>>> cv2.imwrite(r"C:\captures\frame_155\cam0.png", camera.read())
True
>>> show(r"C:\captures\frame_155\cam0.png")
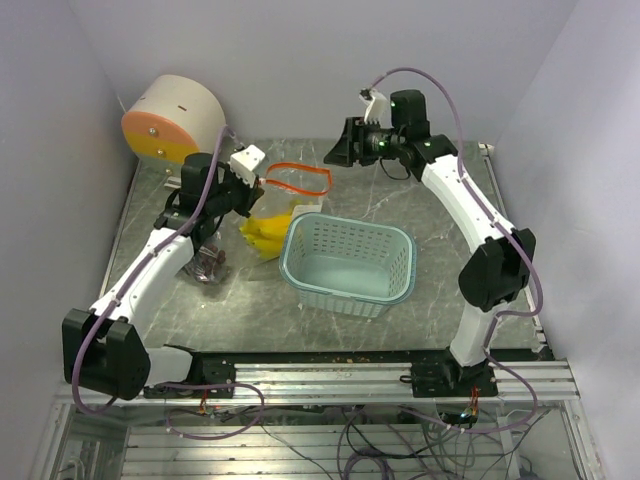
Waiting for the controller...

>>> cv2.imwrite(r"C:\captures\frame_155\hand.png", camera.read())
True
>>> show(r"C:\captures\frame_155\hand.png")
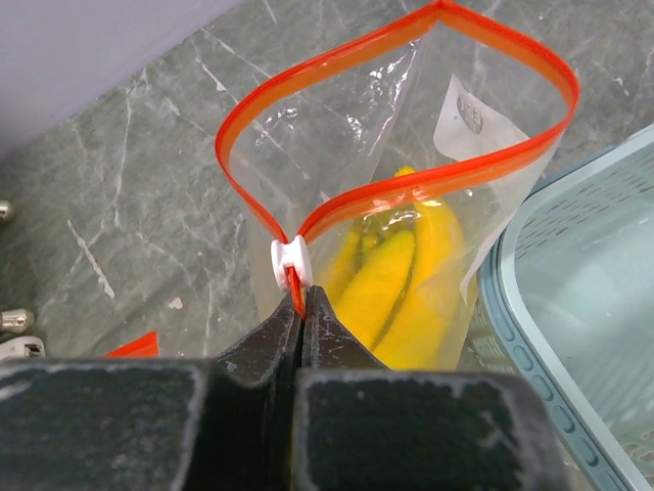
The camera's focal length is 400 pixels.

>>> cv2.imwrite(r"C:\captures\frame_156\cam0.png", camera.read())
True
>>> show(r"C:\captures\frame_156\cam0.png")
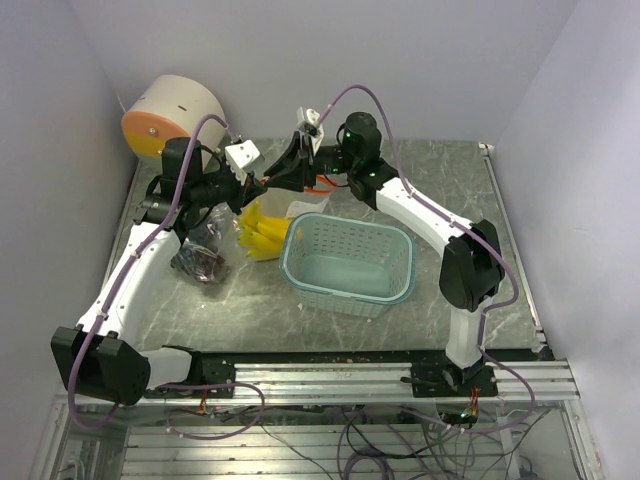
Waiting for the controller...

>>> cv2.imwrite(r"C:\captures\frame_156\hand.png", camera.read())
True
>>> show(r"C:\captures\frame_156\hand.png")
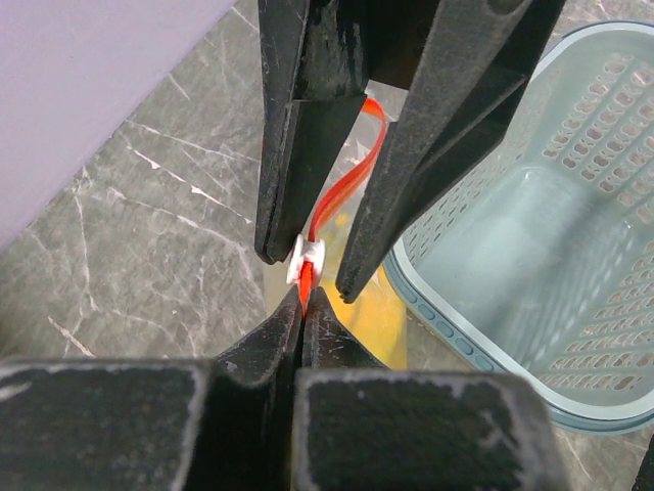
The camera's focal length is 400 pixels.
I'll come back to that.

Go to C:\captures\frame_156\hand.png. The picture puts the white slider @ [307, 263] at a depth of 12.3 cm.
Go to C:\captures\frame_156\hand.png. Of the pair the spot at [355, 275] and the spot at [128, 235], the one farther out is the spot at [128, 235].
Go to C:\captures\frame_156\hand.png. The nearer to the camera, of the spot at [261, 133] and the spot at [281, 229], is the spot at [281, 229].
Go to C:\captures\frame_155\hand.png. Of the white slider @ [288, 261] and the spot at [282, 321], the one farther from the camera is the white slider @ [288, 261].
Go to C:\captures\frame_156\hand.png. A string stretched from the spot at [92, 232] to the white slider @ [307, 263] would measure 47.1 cm.
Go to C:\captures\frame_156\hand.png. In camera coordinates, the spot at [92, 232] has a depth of 49.6 cm.
